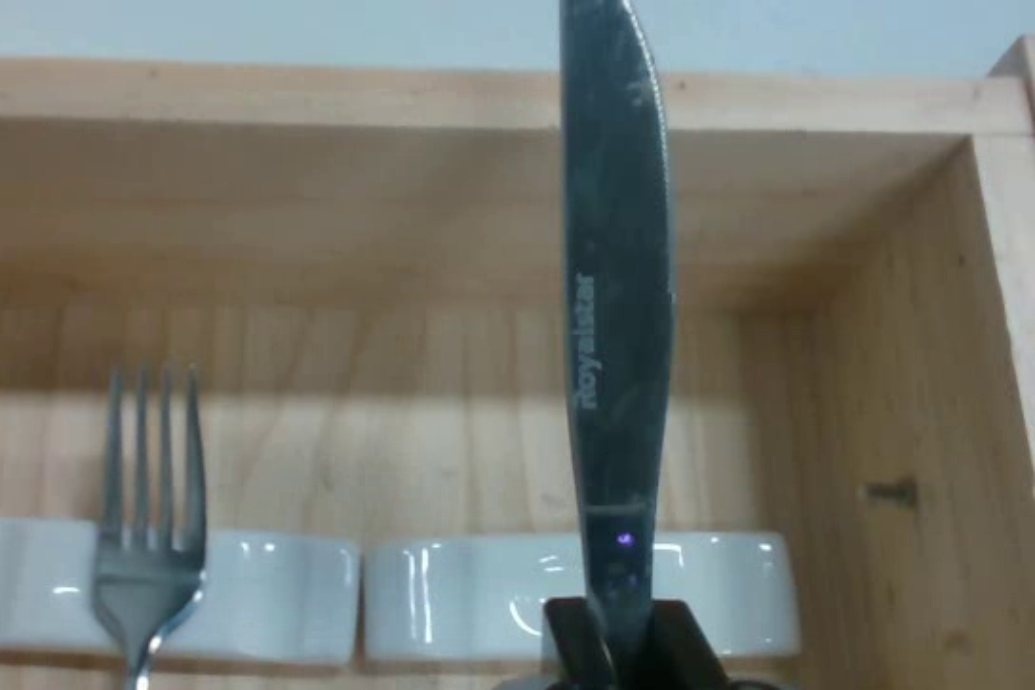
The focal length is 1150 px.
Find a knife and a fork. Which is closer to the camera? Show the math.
Knife: pixel (613, 132), depth: about 16.2 cm
Fork: pixel (149, 569), depth: about 29.3 cm
Comparison: 16.2 < 29.3
Closer: knife
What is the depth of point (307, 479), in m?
0.319
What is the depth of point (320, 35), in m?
0.377
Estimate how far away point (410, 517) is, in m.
0.317
